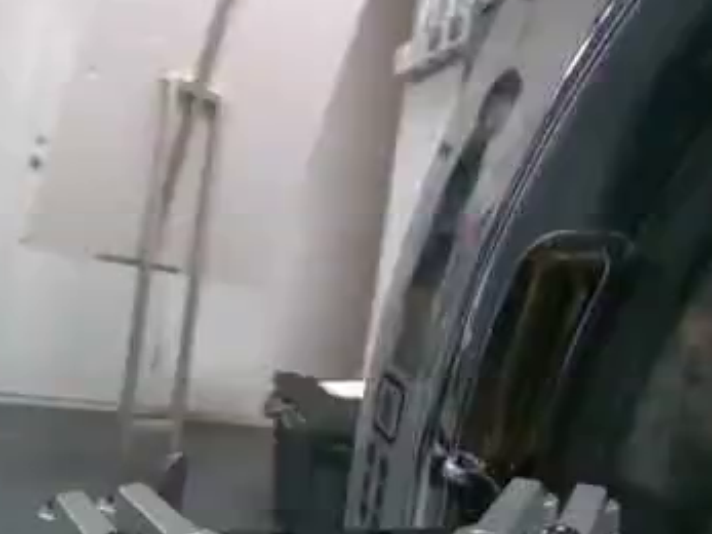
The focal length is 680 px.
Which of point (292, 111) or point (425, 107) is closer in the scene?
point (292, 111)

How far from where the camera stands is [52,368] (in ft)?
9.542

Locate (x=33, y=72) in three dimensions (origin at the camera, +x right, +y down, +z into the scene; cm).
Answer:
(-140.7, -84.6, 288.5)

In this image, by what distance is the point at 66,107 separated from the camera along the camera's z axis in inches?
47.69

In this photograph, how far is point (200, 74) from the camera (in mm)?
1362

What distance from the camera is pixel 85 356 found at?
2964 millimetres

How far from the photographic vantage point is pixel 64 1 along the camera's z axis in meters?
2.923

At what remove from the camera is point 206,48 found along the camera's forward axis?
135.7 cm

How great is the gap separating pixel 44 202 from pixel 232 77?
46.0 centimetres

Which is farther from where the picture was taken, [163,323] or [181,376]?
[163,323]

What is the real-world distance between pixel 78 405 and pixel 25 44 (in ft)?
5.268

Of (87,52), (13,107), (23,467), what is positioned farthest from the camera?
(13,107)

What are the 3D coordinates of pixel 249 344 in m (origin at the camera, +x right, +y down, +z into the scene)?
(-0.480, 0.344, 2.998)

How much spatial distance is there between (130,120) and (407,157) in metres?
0.955

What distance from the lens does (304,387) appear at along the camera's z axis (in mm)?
1622

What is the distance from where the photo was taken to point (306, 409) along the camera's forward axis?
4.791 ft

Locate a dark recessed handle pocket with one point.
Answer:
(526, 360)

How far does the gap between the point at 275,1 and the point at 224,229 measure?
48.4 centimetres
